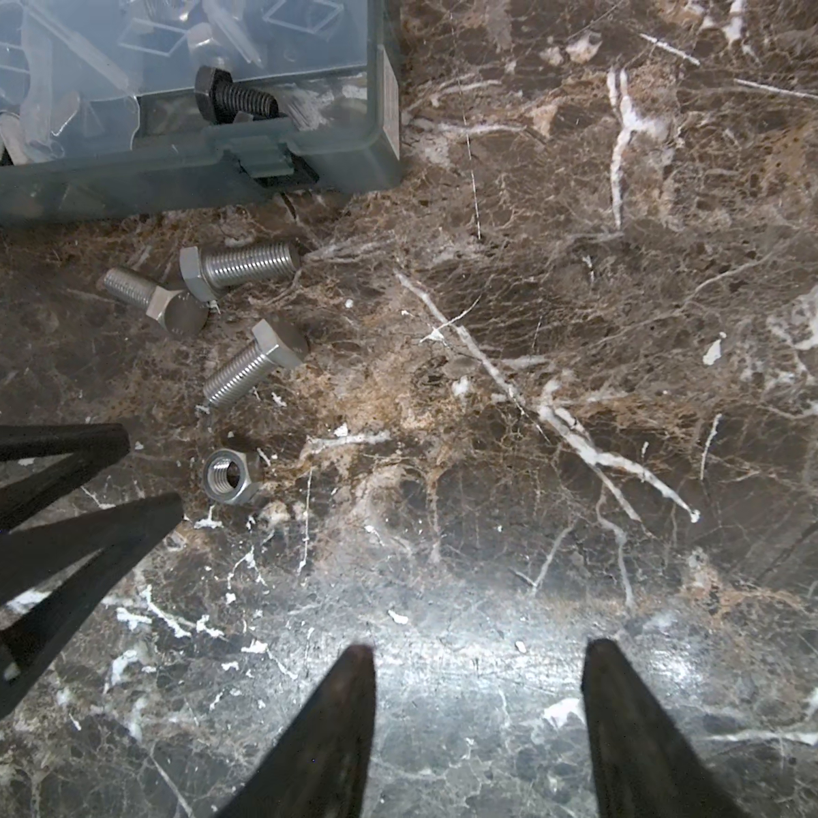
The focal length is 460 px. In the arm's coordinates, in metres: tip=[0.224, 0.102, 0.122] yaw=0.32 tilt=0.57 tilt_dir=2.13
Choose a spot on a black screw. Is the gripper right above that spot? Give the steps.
Black screw: pixel (224, 97)
Going straight down, the gripper lands at: (518, 549)
Error right in the image ≈ -0.141 m
Error up in the image ≈ 0.198 m
Image right, in the arm's axes = (cos(yaw), sin(yaw)) = (cos(0.32), sin(0.32)) = (0.949, 0.315)
Image up, in the arm's axes = (-sin(yaw), cos(yaw)) = (-0.315, 0.949)
Move = error right × image right + error up × image up = -0.141 × (0.949, 0.315) + 0.198 × (-0.315, 0.949) = (-0.196, 0.143) m
Goal = tip + move = (0.224, 0.102) + (-0.196, 0.143) = (0.028, 0.245) m
Distance to move = √((-0.196)² + 0.143²) = 0.243 m
Lined up (within 0.02 m)? 0.243 ≥ 0.02, so no
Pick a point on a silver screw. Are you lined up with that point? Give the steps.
Silver screw: pixel (279, 347)
Going straight down, the gripper lands at: (518, 549)
Error right in the image ≈ -0.106 m
Error up in the image ≈ 0.084 m
Image right, in the arm's axes = (cos(yaw), sin(yaw)) = (cos(0.32), sin(0.32)) = (0.949, 0.315)
Image up, in the arm's axes = (-sin(yaw), cos(yaw)) = (-0.315, 0.949)
Move = error right × image right + error up × image up = -0.106 × (0.949, 0.315) + 0.084 × (-0.315, 0.949) = (-0.127, 0.046) m
Goal = tip + move = (0.224, 0.102) + (-0.127, 0.046) = (0.097, 0.148) m
Distance to move = √((-0.127)² + 0.046²) = 0.135 m
Lined up (within 0.02 m)? 0.135 ≥ 0.02, so no
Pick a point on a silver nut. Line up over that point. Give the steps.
Silver nut: pixel (229, 484)
Going straight down, the gripper lands at: (518, 549)
Error right in the image ≈ -0.142 m
Error up in the image ≈ 0.025 m
Image right, in the arm's axes = (cos(yaw), sin(yaw)) = (cos(0.32), sin(0.32)) = (0.949, 0.315)
Image up, in the arm's axes = (-sin(yaw), cos(yaw)) = (-0.315, 0.949)
Move = error right × image right + error up × image up = -0.142 × (0.949, 0.315) + 0.025 × (-0.315, 0.949) = (-0.143, -0.021) m
Goal = tip + move = (0.224, 0.102) + (-0.143, -0.021) = (0.081, 0.081) m
Distance to move = √((-0.143)² + (-0.021)²) = 0.145 m
Lined up already (within 0.02 m)? 0.145 ≥ 0.02, so no
